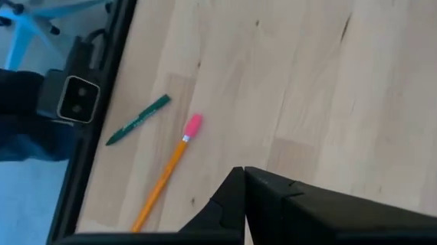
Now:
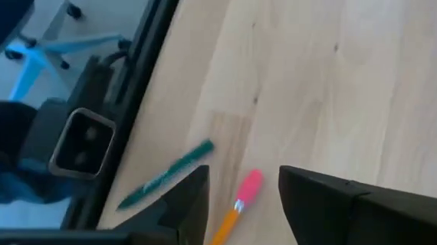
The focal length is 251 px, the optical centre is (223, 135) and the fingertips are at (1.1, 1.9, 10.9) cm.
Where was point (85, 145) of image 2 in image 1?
[78, 100]
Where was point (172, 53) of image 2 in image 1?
[139, 28]
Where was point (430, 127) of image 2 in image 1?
[315, 82]
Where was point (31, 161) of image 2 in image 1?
[43, 112]
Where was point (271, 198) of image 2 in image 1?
[207, 133]
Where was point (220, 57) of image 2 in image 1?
[174, 31]
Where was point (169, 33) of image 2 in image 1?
[136, 9]
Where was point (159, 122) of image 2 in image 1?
[131, 82]
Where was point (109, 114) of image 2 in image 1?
[94, 78]
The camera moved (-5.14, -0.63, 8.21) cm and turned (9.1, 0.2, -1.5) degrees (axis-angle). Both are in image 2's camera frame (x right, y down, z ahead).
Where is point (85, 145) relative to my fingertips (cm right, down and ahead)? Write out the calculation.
Match in image 1: (78, 100)
Lens distortion: small
With the camera's turn undone = (78, 100) rotated by (-9.1, -0.2, 1.5) degrees = (79, 136)
Parallax in y = 136 − 145 = -9 px, too small to triangulate
Depth ≈ 17.0 cm
Right of the camera = (x − centre x) × depth ÷ focal length = (85 − 223) × 17.0 ÷ 251 = -9.3 cm
Down from the camera = (y − centre y) × depth ÷ focal length = (145 − 135) × 17.0 ÷ 251 = 0.7 cm
From the fingertips = (right, down, depth) − fingertips = (-9.3, 0.7, 17.0) − (1.1, 1.9, 10.9) = (-10.4, -1.2, 6.1) cm
Is that point where the fingertips would close? no
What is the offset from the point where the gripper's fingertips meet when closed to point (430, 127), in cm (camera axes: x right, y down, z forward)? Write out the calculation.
Match in image 1: (315, 82)
Lens distortion: small
With the camera's turn undone = (315, 82) rotated by (-9.1, -0.2, 1.5) degrees = (313, 125)
Parallax in x = 313 − 430 = -117 px
Pixels from centre = 313 − 223 = 90 px
Depth = (focal length × move right − pixels from centre × move ahead) ÷ parallax = (251 × (-5.14) − 90 × 8.21) ÷ (-117) = (-1290.14 − 738.9) ÷ (-117) = -2029.04 ÷ (-117) = 17.3 cm
Right of the camera ≈ 14.6 cm
Down from the camera ≈ -0.6 cm
From the fingertips = (right, down, depth) − fingertips = (14.6, -0.6, 17.3) − (1.1, 1.9, 10.9) = (13.5, -2.5, 6.4) cm
Is that point where the fingertips would close? no
